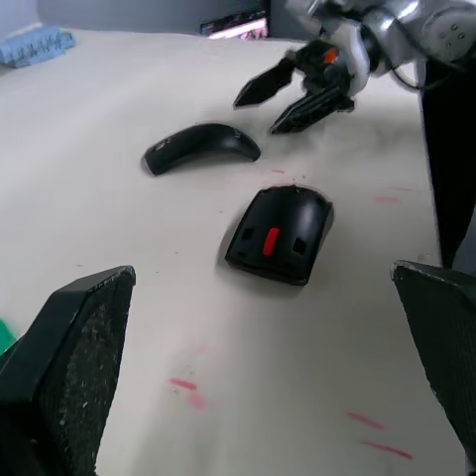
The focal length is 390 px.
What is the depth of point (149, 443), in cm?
17.6
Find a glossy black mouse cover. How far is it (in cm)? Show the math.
Location: (285, 223)
Endpoints: (243, 216), (318, 247)
Size in the image = √((318 − 243)² + (247 − 216)²) = 81 px
Physical size ≈ 5.7 cm
Distance = focal length × physical size ÷ size in the image = 390 × 5.7 ÷ 81 = 27.4 cm
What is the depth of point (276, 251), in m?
0.247
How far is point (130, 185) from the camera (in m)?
0.349
